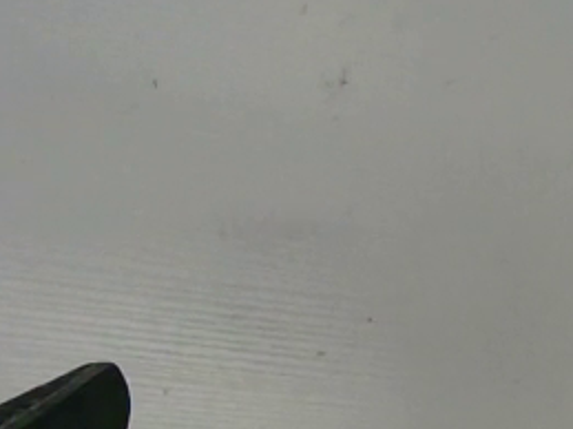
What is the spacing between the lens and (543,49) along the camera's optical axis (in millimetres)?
484

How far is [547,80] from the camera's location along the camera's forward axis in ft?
1.571

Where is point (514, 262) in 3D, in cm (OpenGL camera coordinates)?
(12.0, -2.5, -44.5)

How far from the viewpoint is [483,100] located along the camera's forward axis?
47.0 cm

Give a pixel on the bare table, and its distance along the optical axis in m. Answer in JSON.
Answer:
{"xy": [379, 71], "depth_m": 0.466}

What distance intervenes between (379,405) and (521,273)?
0.342 feet

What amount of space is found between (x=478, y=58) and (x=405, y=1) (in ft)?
0.167

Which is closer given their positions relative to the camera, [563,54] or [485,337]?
[485,337]

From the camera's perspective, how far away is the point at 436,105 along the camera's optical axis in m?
0.465

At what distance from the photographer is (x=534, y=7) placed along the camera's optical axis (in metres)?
0.491

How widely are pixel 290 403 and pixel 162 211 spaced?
11.1cm

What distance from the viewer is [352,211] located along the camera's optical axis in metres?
0.442

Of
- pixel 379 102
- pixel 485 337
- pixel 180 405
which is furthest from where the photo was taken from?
pixel 379 102

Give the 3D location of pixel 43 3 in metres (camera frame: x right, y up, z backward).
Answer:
(-0.117, 0.103, -0.454)

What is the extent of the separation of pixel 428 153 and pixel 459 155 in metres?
0.017

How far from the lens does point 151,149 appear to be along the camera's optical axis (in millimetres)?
439

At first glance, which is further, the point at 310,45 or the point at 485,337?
the point at 310,45

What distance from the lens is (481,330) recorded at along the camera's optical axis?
0.432 m
